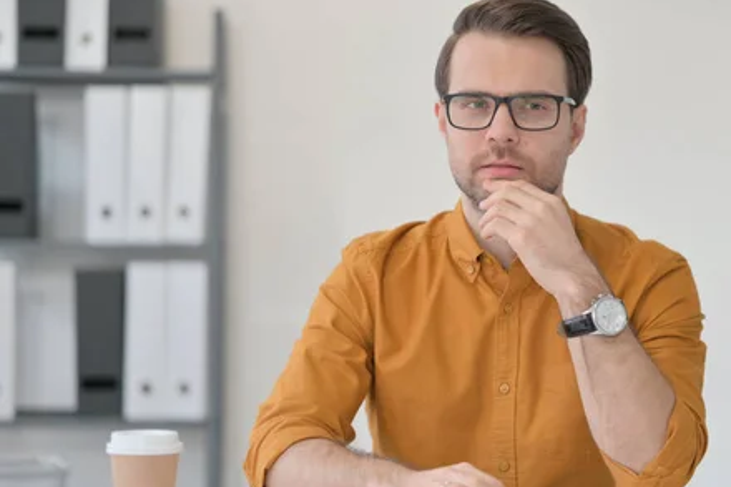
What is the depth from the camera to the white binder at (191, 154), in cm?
323.0
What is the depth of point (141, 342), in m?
3.23
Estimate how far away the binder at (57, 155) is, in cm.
338.1
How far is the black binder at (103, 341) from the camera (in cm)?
323.8
